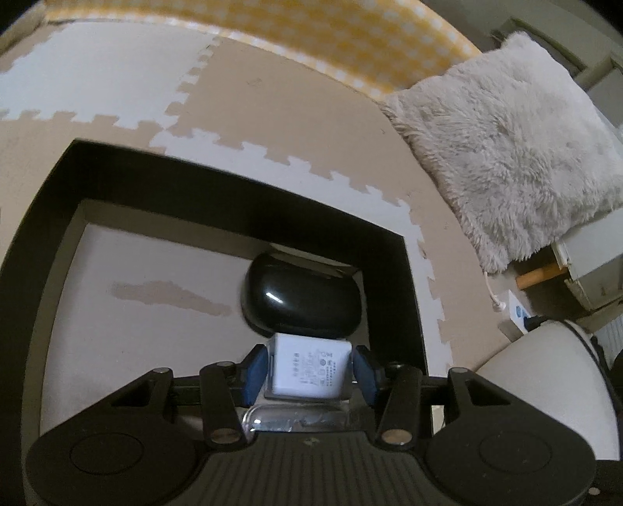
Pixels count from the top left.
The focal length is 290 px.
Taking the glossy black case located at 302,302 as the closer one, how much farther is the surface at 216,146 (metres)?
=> 0.057 metres
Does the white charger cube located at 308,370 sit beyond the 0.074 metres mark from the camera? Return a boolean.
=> true
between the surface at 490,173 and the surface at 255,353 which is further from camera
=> the surface at 490,173
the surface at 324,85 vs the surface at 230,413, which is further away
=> the surface at 324,85
